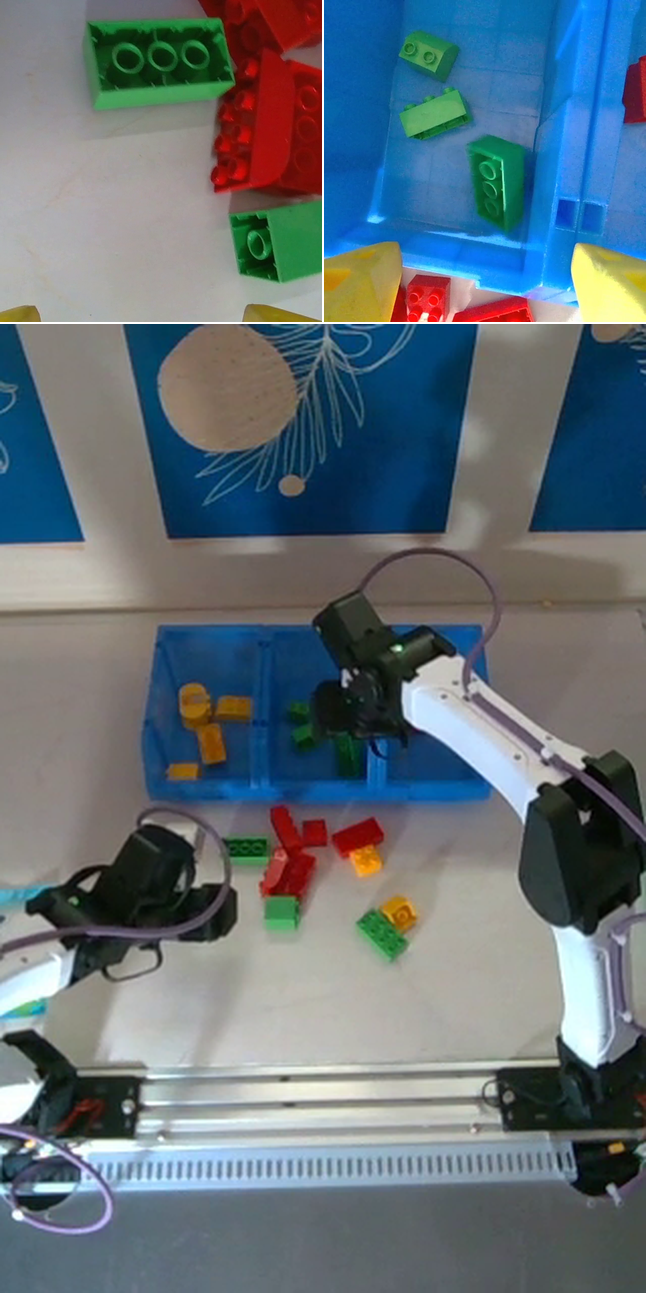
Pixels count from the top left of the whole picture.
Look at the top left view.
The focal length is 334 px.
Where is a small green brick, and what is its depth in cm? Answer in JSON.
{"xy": [288, 241], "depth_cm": 14.0}
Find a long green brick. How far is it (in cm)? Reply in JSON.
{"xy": [160, 63], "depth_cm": 15.2}
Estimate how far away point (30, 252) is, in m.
0.14
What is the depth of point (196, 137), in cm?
16.9
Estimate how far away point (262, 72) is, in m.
0.15
